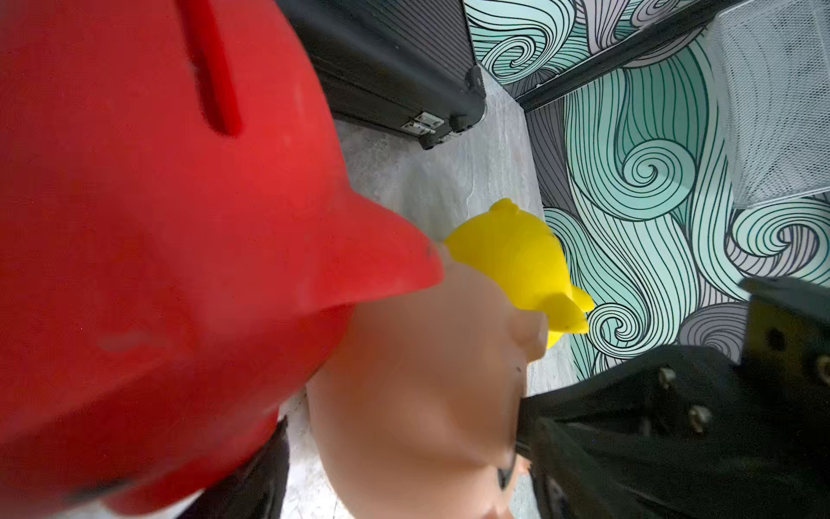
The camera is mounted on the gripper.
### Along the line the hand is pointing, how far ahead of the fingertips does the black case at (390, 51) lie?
5.0 inches along the approach axis.

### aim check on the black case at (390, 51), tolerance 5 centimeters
no

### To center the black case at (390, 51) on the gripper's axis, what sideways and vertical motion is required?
Move 0.4 inches to the left and 4.5 inches up.

